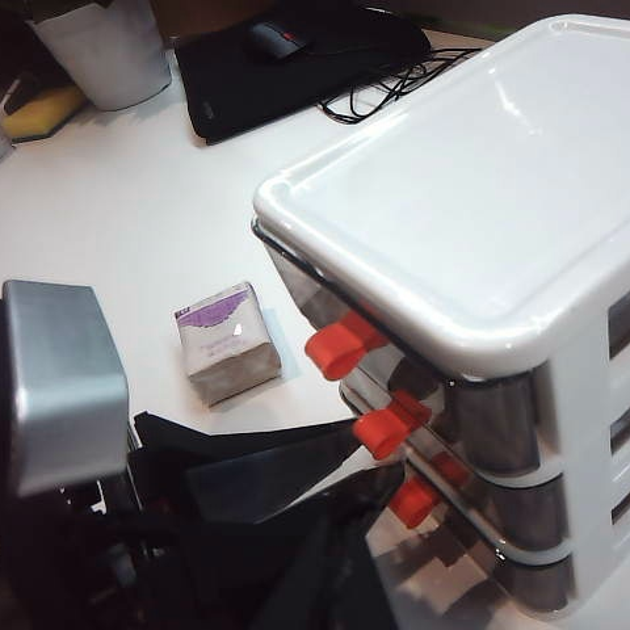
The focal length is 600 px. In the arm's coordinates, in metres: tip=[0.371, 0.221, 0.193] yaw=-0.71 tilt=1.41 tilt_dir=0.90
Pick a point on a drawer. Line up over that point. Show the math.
Drawer: at (523, 261)
Spot straight below the gripper: (359, 580)
Offset right in the image ≈ 0.039 m
Offset up in the image ≈ 0.077 m
Image right, in the arm's axes = (cos(yaw), sin(yaw)) = (cos(-0.71), sin(-0.71)) = (0.758, -0.652)
Image up, in the arm's axes = (-sin(yaw), cos(yaw)) = (0.652, 0.758)
Move = offset right × image right + offset up × image up = 0.039 × (0.758, -0.652) + 0.077 × (0.652, 0.758) = (0.080, 0.033) m
Target = tip + move = (0.371, 0.221) + (0.080, 0.033) = (0.451, 0.254) m
Length of the move = √(0.080² + 0.033²) = 0.087 m
Lined up already (within 0.02 m)? 0.087 ≥ 0.02, so no
